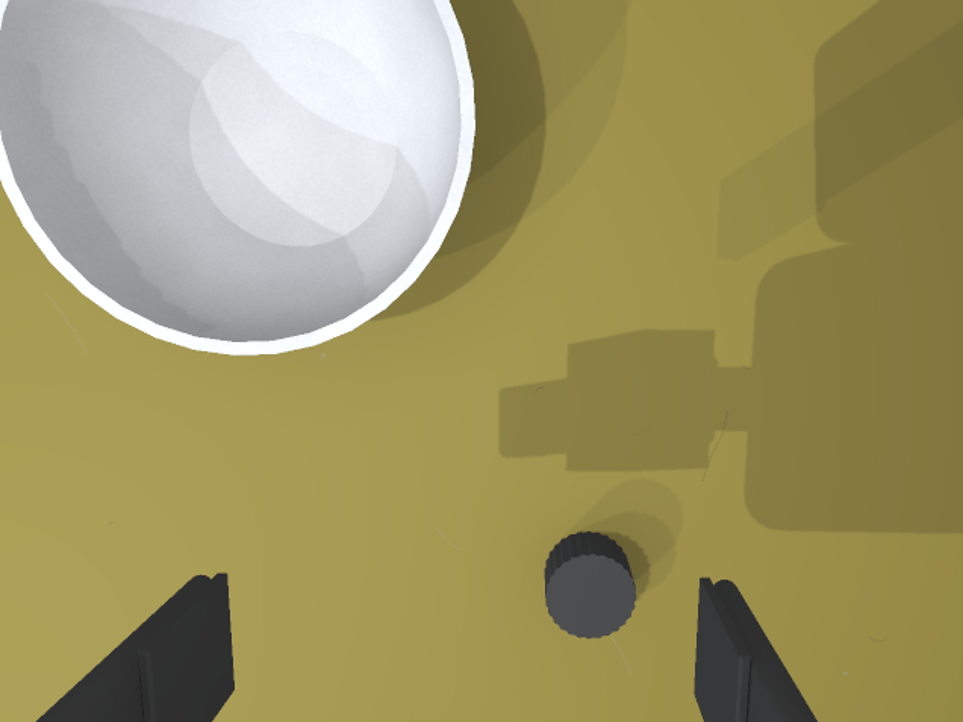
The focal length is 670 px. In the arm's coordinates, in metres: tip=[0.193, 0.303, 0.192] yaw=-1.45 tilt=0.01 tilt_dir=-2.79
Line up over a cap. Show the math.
Cap: at (589, 585)
Spot straight below the gripper: (502, 434)
Error right in the picture ~ 0.025 m
Error up in the picture ~ -0.039 m
Picture right, in the arm's axes = (cos(yaw), sin(yaw)) = (cos(-1.45), sin(-1.45)) = (0.121, -0.993)
Picture up, in the arm's axes = (-sin(yaw), cos(yaw)) = (0.993, 0.121)
Move = error right * picture right + error up * picture up = 0.025 * (0.121, -0.993) + (-0.039) * (0.993, 0.121) = (-0.036, -0.030) m
Target = tip + move = (0.193, 0.303) + (-0.036, -0.030) = (0.157, 0.273) m
Distance to move = sqrt((-0.036)**2 + (-0.030)**2) = 0.047 m
Lined up before the move (within 0.02 m)? 0.047 >= 0.02, so no
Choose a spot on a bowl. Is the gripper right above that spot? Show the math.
Bowl: at (232, 156)
Spot straight below the gripper: (502, 434)
Error right in the picture ~ -0.072 m
Error up in the picture ~ 0.077 m
Picture right, in the arm's axes = (cos(yaw), sin(yaw)) = (cos(-1.45), sin(-1.45)) = (0.121, -0.993)
Picture up, in the arm's axes = (-sin(yaw), cos(yaw)) = (0.993, 0.121)
Move = error right * picture right + error up * picture up = -0.072 * (0.121, -0.993) + 0.077 * (0.993, 0.121) = (0.068, 0.081) m
Target = tip + move = (0.193, 0.303) + (0.068, 0.081) = (0.261, 0.384) m
Distance to move = sqrt(0.068**2 + 0.081**2) = 0.106 m
Lined up (within 0.02 m)? 0.106 >= 0.02, so no
